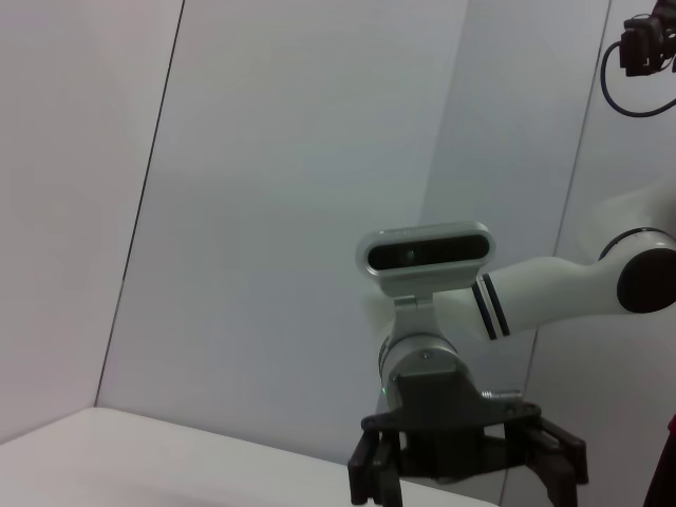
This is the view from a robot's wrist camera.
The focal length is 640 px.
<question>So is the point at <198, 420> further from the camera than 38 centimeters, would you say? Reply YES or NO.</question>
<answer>YES</answer>
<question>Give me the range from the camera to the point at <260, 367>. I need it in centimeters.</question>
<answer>82.6 centimeters</answer>
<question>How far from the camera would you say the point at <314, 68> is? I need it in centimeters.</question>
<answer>79.5 centimeters</answer>
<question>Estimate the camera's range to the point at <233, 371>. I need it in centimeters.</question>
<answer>83.0 centimeters</answer>
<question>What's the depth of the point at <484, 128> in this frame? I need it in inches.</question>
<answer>43.4 inches</answer>
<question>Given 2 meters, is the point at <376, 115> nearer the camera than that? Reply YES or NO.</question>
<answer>YES</answer>
